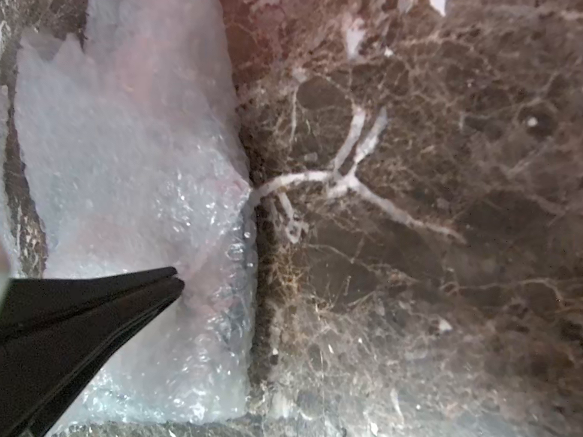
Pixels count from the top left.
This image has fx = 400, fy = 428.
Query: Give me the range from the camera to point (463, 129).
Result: Approximately 12.4 cm.
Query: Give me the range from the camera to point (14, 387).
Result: Approximately 10.7 cm.
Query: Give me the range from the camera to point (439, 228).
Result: Approximately 12.7 cm.
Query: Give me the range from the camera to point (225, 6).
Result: Approximately 18.9 cm.
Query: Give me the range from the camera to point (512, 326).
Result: Approximately 11.3 cm.
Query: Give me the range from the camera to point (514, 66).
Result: Approximately 11.7 cm.
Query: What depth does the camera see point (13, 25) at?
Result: Approximately 32.3 cm.
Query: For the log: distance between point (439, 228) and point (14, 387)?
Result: Approximately 12.7 cm.
